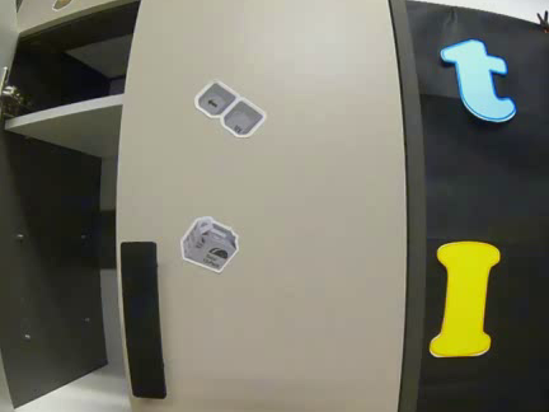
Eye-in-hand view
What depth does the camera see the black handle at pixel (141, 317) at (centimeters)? 30.2 centimeters.
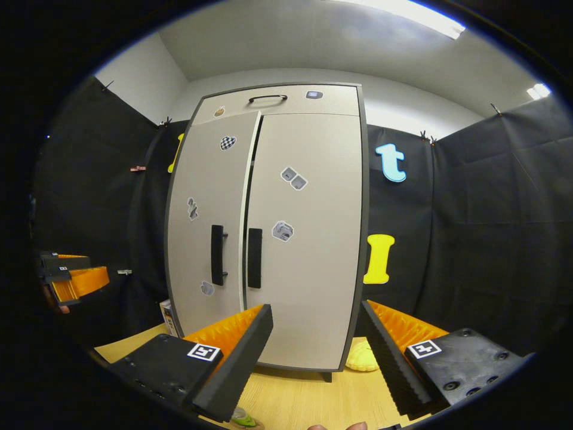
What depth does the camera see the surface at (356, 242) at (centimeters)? 37.3 centimeters.
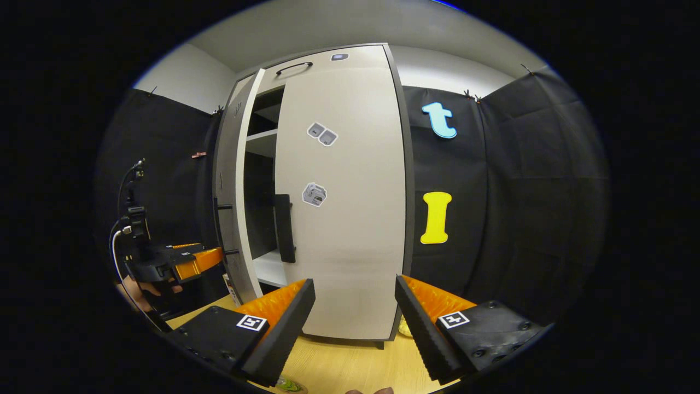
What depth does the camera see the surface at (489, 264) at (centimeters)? 72.8 centimeters.
